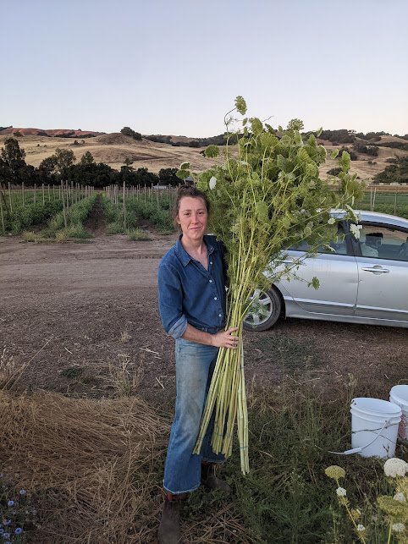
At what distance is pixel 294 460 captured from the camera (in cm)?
367

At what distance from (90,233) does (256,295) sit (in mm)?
16350

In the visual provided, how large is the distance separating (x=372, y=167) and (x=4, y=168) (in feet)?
171

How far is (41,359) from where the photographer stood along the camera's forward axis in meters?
5.66

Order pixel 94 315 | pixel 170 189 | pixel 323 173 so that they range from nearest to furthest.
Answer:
pixel 323 173 < pixel 94 315 < pixel 170 189

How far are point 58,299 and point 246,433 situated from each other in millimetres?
5798

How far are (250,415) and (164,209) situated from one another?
86.6 feet

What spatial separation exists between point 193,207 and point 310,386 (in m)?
2.98

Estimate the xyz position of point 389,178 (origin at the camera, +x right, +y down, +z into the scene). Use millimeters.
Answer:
(24673, -12477, 68375)

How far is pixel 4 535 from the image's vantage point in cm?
269

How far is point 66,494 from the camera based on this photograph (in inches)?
130

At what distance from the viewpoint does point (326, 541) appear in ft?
8.59

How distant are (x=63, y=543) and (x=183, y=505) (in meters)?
0.74

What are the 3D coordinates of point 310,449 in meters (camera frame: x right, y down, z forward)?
(0.76, 1.27, 3.68)

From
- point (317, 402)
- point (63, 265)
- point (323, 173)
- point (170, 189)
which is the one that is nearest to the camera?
point (323, 173)

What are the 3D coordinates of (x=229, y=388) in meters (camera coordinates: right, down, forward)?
(0.15, 0.67, 2.95)

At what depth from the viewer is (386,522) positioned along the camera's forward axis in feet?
7.60

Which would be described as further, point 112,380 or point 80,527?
point 112,380

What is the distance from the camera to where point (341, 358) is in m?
6.00

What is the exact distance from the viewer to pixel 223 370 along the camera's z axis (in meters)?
2.90

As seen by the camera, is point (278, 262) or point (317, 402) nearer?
point (278, 262)

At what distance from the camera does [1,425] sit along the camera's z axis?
3.86m

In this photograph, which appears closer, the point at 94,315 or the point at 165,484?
the point at 165,484
